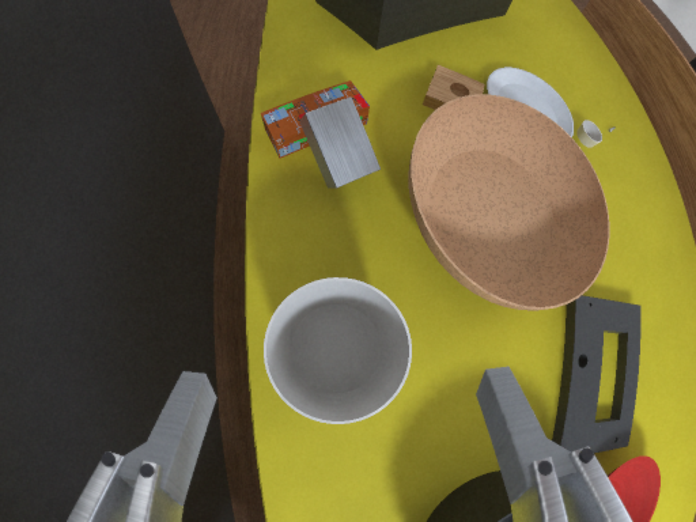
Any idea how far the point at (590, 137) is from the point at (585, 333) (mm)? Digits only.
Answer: 265
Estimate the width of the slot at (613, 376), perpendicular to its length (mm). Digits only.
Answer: 46
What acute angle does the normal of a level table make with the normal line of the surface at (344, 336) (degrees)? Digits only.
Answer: 0
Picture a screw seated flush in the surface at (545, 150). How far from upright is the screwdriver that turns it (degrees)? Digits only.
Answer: 60
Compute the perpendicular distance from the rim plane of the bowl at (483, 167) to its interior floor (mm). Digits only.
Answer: 58
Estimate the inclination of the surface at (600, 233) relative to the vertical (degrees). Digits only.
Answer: 8
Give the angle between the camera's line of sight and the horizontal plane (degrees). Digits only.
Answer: 75
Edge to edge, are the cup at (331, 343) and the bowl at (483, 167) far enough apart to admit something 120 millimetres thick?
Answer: Nope
